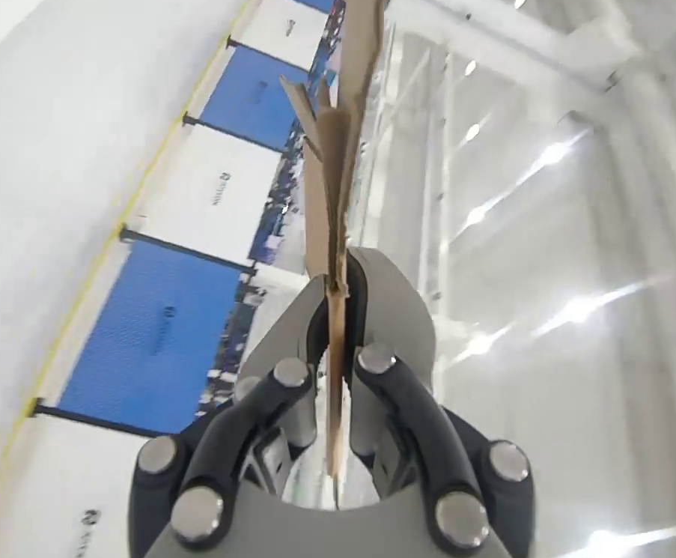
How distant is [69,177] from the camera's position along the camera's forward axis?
2.040m

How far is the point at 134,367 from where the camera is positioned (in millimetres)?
2705

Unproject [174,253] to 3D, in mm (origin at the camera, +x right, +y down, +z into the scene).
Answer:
(-1451, -247, 3133)

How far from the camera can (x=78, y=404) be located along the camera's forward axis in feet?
8.211

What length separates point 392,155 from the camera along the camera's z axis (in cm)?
565.5

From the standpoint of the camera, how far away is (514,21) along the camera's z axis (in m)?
4.128

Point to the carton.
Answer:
(357, 82)

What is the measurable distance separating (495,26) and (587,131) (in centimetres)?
170.5

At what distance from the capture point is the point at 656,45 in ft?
10.095

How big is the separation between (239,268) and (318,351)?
3.296 meters

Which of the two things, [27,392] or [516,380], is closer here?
[27,392]

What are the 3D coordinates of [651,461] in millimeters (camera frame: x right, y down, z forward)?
(2393, 1381, 2674)

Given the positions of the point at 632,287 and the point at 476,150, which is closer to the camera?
the point at 632,287

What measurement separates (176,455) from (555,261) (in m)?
4.310

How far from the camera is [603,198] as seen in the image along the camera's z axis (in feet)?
11.193

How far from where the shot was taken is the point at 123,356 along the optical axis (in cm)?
271.1

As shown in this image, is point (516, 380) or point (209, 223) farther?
point (516, 380)

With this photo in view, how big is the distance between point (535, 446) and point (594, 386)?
805mm
